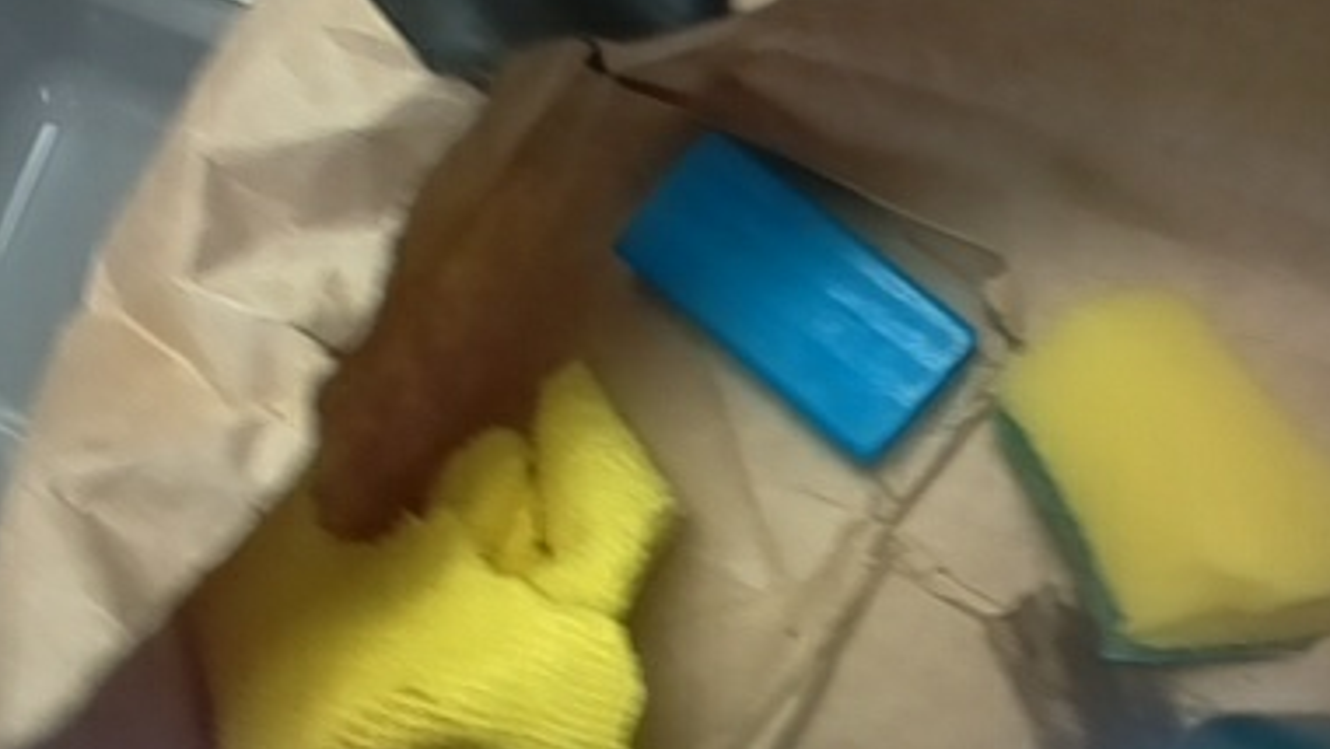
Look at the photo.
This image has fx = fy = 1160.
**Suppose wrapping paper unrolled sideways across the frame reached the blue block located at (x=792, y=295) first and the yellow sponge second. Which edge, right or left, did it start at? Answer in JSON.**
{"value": "left"}

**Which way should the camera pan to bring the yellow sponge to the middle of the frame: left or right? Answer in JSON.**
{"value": "right"}

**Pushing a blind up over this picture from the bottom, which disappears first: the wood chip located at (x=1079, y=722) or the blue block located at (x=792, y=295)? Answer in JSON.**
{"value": "the wood chip"}

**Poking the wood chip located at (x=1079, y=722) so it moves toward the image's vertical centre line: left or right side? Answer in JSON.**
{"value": "right"}

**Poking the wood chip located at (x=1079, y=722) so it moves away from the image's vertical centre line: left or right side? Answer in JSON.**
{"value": "left"}

